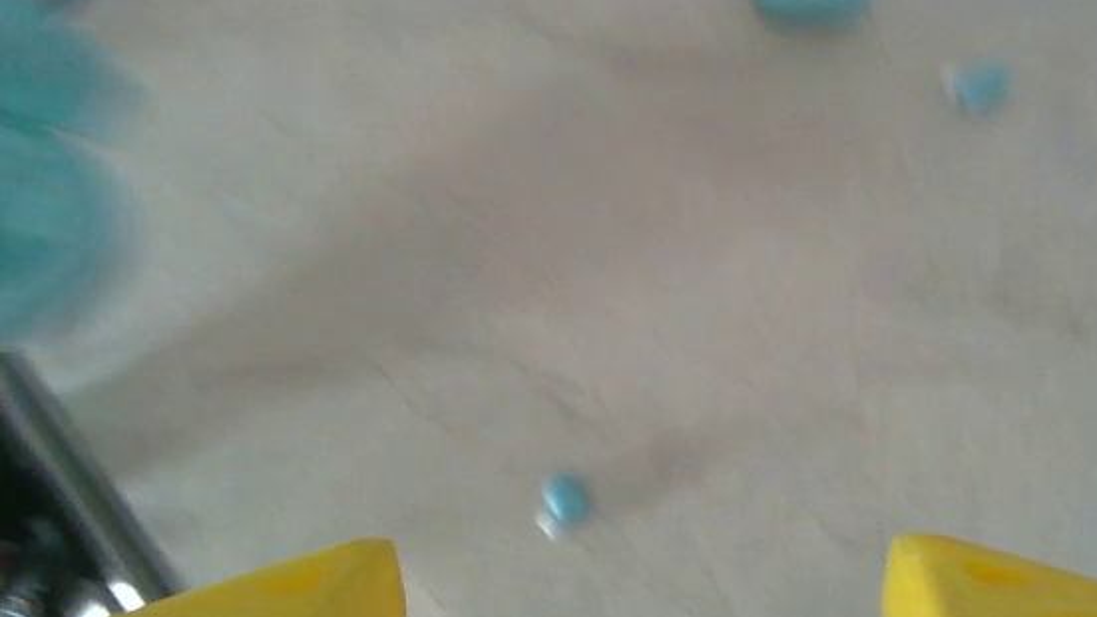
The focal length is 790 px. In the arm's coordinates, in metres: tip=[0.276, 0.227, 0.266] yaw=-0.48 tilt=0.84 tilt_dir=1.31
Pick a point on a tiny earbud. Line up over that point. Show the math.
Tiny earbud: at (564, 500)
Spot straight below the gripper: (783, 577)
Gap right in the image ≈ -0.095 m
Gap up in the image ≈ 0.033 m
Image right, in the arm's axes = (cos(yaw), sin(yaw)) = (cos(-0.48), sin(-0.48)) = (0.887, -0.462)
Image up, in the arm's axes = (-sin(yaw), cos(yaw)) = (0.462, 0.887)
Move = gap right · image right + gap up · image up = -0.095 · (0.887, -0.462) + 0.033 · (0.462, 0.887) = (-0.069, 0.073) m
Goal = tip + move = (0.276, 0.227) + (-0.069, 0.073) = (0.207, 0.300) m
Length of the move = √((-0.069)² + 0.073²) = 0.100 m
Lined up before moving (within 0.02 m)? 0.100 ≥ 0.02, so no
